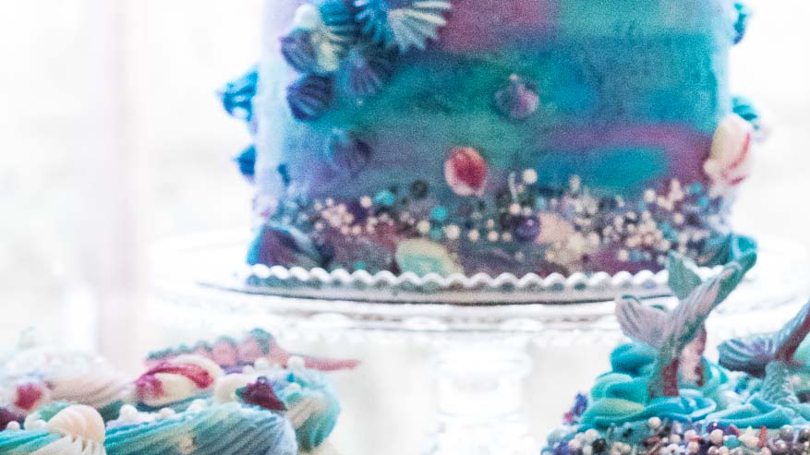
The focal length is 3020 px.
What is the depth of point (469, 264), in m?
1.27
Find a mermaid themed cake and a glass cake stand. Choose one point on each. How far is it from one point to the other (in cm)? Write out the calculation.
Mermaid themed cake: at (488, 74), depth ~ 125.9 cm
Glass cake stand: at (450, 335), depth ~ 128.4 cm
Offset across the image ~ 10.9 cm
Depth offset = 128.4 - 125.9 = 2.5 cm
Distance = sqrt(offset across the image**2 + depth offset**2) = sqrt(10.9**2 + 2.5**2) = 11.2 cm
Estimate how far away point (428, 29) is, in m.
1.25
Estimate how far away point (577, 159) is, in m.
1.27
